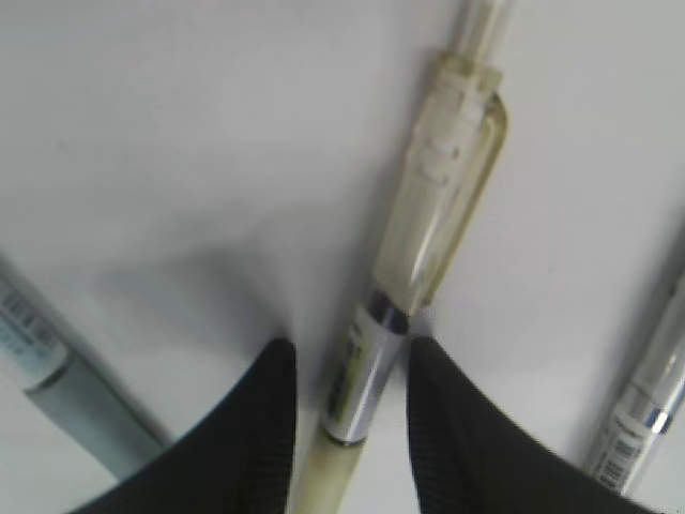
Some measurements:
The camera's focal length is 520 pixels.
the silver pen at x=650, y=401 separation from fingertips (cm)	6.6
